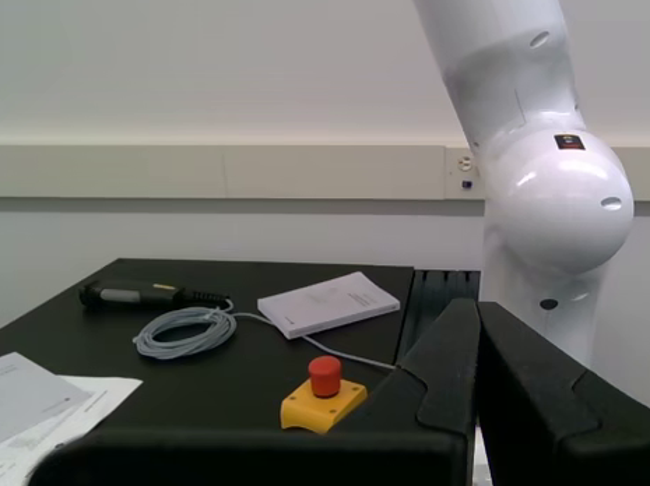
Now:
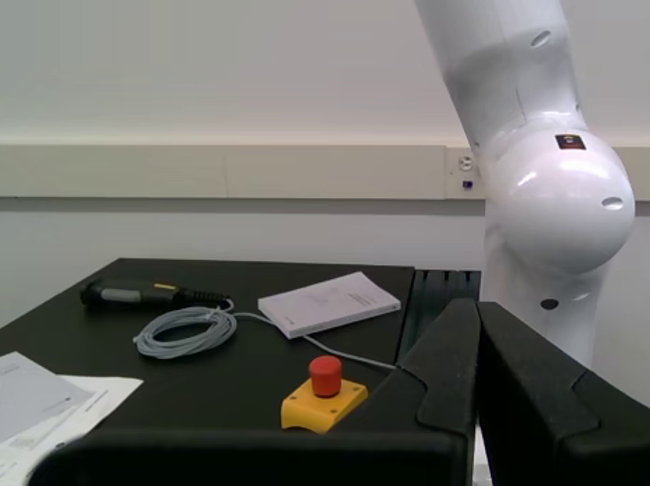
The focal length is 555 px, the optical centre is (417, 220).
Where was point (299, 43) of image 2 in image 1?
out of view
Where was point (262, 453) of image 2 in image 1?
on the gripper
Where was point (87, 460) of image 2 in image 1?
on the gripper
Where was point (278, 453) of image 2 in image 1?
on the gripper
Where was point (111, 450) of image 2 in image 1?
on the gripper
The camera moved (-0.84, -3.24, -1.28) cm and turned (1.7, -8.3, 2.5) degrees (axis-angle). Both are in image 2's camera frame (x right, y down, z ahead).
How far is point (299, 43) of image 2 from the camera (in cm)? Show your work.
Same point in image 1: out of view, so can't triangulate
Estimated depth ~ 82.1 cm
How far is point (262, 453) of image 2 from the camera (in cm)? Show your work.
Same point in image 1: it moves with the camera, so can't triangulate
Estimated depth ~ 3.7 cm
